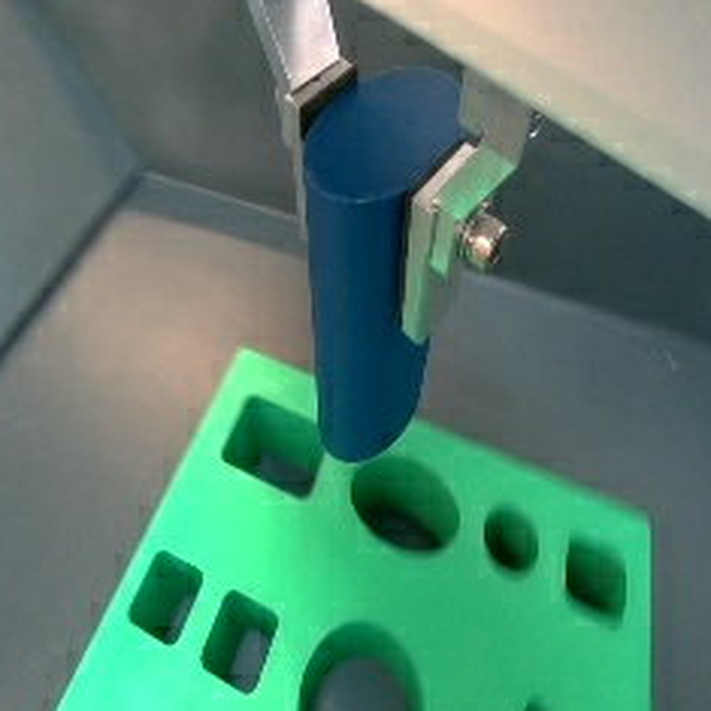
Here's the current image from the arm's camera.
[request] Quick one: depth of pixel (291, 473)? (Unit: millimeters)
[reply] Along the camera's viewing axis, pixel (291, 473) is 297 millimeters out.
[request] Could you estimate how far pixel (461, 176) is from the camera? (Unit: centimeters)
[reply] The estimated depth of pixel (461, 176) from the camera is 10.6 centimeters.
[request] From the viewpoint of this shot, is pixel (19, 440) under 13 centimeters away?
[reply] No
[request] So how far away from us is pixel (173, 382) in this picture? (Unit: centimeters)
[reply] The distance from the camera to pixel (173, 382) is 33.0 centimeters.
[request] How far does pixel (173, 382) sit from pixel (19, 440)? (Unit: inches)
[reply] Taking depth into account, pixel (19, 440) and pixel (173, 382) are 4.0 inches apart.
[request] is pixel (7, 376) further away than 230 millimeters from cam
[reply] Yes
